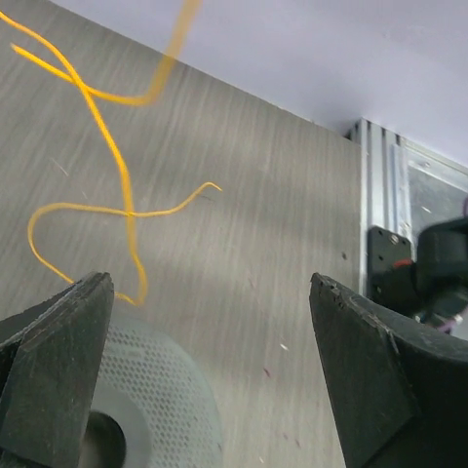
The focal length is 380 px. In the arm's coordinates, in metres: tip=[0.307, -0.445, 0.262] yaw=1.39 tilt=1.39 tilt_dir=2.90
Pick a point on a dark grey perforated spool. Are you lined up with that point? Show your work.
Dark grey perforated spool: at (152, 389)
Going straight down, the gripper lands at: (141, 363)
Gap right in the picture ≈ 0.009 m
Gap up in the picture ≈ -0.019 m
Picture right, in the arm's axes = (cos(yaw), sin(yaw)) = (cos(1.39), sin(1.39)) = (0.180, 0.984)
Picture up, in the arm's axes = (-sin(yaw), cos(yaw)) = (-0.984, 0.180)
Move = gap right × picture right + gap up × picture up = 0.009 × (0.180, 0.984) + (-0.019) × (-0.984, 0.180) = (0.020, 0.005) m
Goal = tip + move = (0.307, -0.445) + (0.020, 0.005) = (0.327, -0.440) m
Distance to move = √(0.020² + 0.005²) = 0.021 m
Lined up (within 0.02 m)? 0.021 ≥ 0.02, so no
